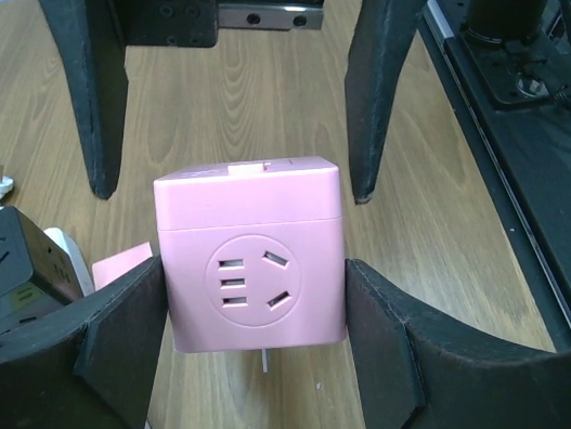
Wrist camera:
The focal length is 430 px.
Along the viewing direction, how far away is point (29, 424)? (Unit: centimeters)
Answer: 6.3 cm
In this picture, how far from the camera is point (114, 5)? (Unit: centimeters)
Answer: 16.6 cm
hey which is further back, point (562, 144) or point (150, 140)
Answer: Point (150, 140)
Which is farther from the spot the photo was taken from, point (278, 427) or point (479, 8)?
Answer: Point (479, 8)
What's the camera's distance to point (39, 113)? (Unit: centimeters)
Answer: 43.1 cm
